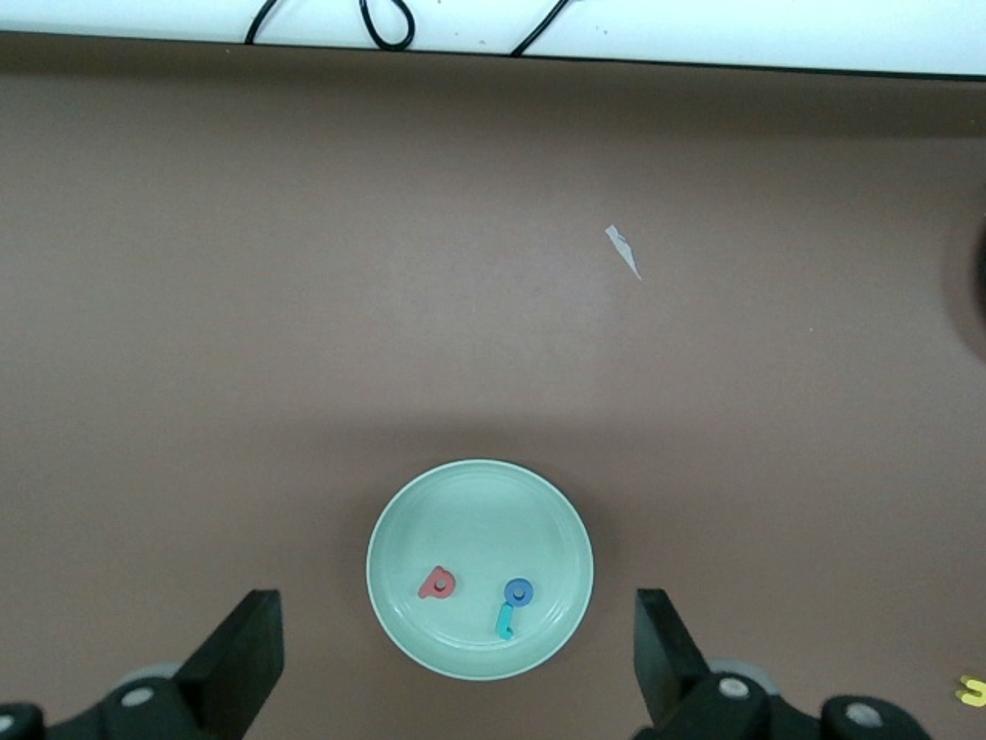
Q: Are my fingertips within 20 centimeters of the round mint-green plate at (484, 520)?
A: No.
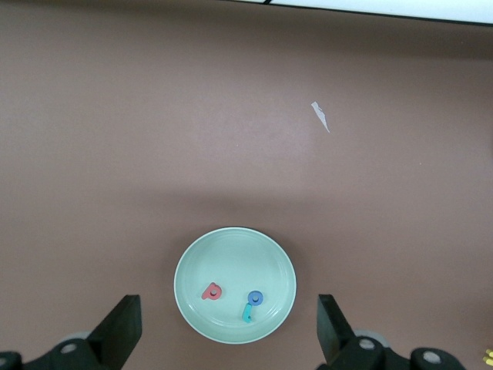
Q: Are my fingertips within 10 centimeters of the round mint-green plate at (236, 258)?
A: No.
